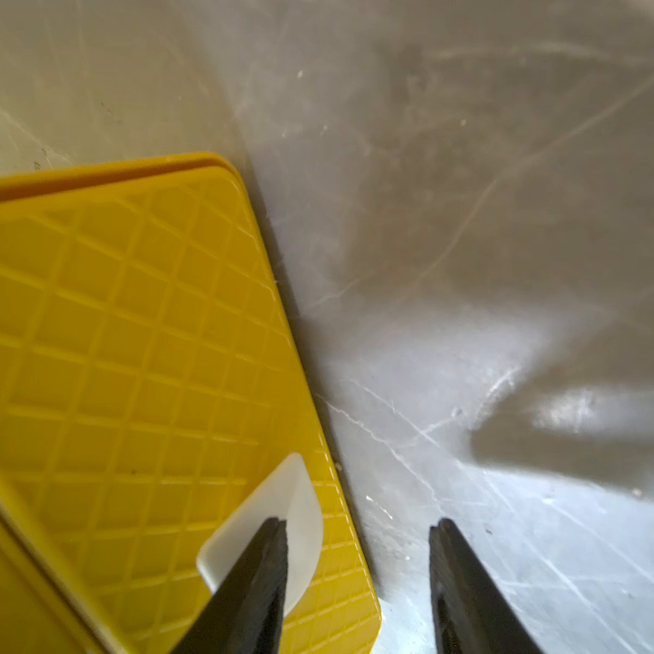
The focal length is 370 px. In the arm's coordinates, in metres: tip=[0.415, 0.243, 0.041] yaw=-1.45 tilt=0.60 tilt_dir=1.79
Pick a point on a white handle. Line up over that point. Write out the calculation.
White handle: pixel (298, 486)
Going straight down, the gripper lands at: (404, 457)
Error right in the picture ≈ -0.021 m
Error up in the picture ≈ -0.001 m
Picture right, in the arm's axes = (cos(yaw), sin(yaw)) = (cos(-1.45), sin(-1.45)) = (0.121, -0.993)
Picture up, in the arm's axes = (-sin(yaw), cos(yaw)) = (0.993, 0.121)
Move = error right × picture right + error up × picture up = -0.021 × (0.121, -0.993) + (-0.001) × (0.993, 0.121) = (-0.004, 0.021) m
Goal = tip + move = (0.415, 0.243) + (-0.004, 0.021) = (0.411, 0.264) m
Length of the move = √((-0.004)² + 0.021²) = 0.021 m
Lined up before the move (within 0.02 m)? 0.021 ≥ 0.02, so no
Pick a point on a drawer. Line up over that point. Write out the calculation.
Drawer: pixel (101, 339)
Going straight down, the gripper lands at: (404, 457)
Error right in the picture ≈ -0.045 m
Error up in the picture ≈ 0.053 m
Picture right, in the arm's axes = (cos(yaw), sin(yaw)) = (cos(-1.45), sin(-1.45)) = (0.121, -0.993)
Picture up, in the arm's axes = (-sin(yaw), cos(yaw)) = (0.993, 0.121)
Move = error right × picture right + error up × picture up = -0.045 × (0.121, -0.993) + 0.053 × (0.993, 0.121) = (0.047, 0.051) m
Goal = tip + move = (0.415, 0.243) + (0.047, 0.051) = (0.462, 0.294) m
Length of the move = √(0.047² + 0.051²) = 0.069 m
Lined up before the move (within 0.02 m)? 0.069 ≥ 0.02, so no
